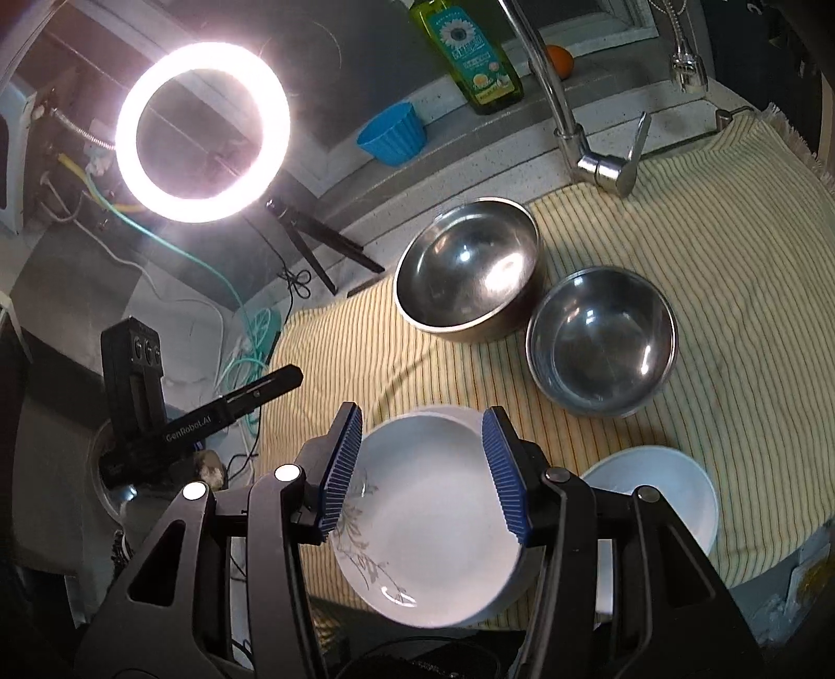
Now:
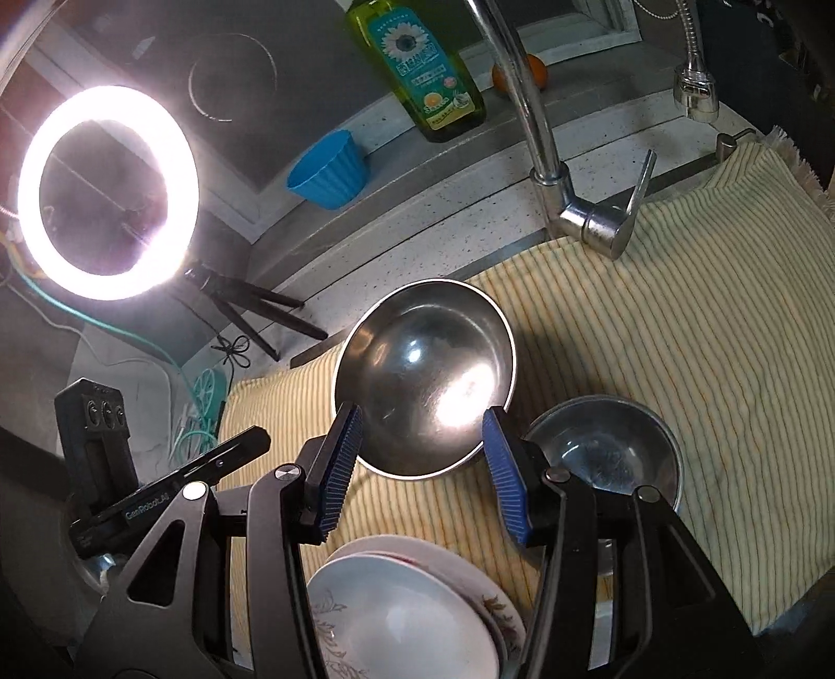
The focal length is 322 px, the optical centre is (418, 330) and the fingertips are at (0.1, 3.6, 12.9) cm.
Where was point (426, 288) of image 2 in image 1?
[473, 205]
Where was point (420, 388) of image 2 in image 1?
[465, 279]
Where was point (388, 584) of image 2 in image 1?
[422, 452]
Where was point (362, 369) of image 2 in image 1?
[420, 266]
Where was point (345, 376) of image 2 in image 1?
[404, 273]
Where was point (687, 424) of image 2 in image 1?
[685, 317]
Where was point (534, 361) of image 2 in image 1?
[557, 267]
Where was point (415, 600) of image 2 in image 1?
[447, 468]
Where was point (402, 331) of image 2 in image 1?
[452, 238]
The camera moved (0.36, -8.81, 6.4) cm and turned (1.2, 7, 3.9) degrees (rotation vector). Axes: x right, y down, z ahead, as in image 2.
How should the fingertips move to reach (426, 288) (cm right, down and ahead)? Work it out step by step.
Match in image 1: (473, 205)
Lens distortion: too large to triangulate
Depth by eye ≈ 24.1 cm
Right of the camera = (x − centre x) × depth ÷ focal length = (426 − 418) × 24.1 ÷ 322 = 0.6 cm
Down from the camera = (y − centre y) × depth ÷ focal length = (288 − 330) × 24.1 ÷ 322 = -3.1 cm
Offset = (right, down, depth) − fingertips = (0.6, -3.1, 24.1) − (0.1, 3.6, 12.9) = (0.5, -6.7, 11.2) cm
Would closing now pinch that exact spot? no
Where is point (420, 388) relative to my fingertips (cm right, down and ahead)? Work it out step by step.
Match in image 1: (465, 279)
Lens distortion: small
Without the rotation = (465, 279) rotated by (-1.2, -7, -3.9) degrees = (422, 285)
Parallax in y = 285 − 388 = -103 px
Pixels from centre = 285 − 330 = -45 px
Depth = (focal length × move down − pixels from centre × move ahead) ÷ parallax = (322 × (-8.81) − (-45) × 6.4) ÷ (-103) = (-2836.82 − (-288)) ÷ (-103) = -2548.82 ÷ (-103) = 24.7 cm
Right of the camera = (x − centre x) × depth ÷ focal length = (420 − 418) × 24.7 ÷ 322 = 0.2 cm
Down from the camera = (y − centre y) × depth ÷ focal length = (388 − 330) × 24.7 ÷ 322 = 4.4 cm
Offset = (right, down, depth) − fingertips = (0.2, 4.4, 24.7) − (0.1, 3.6, 12.9) = (0.1, 0.8, 11.8) cm
Would closing now pinch that exact spot? no
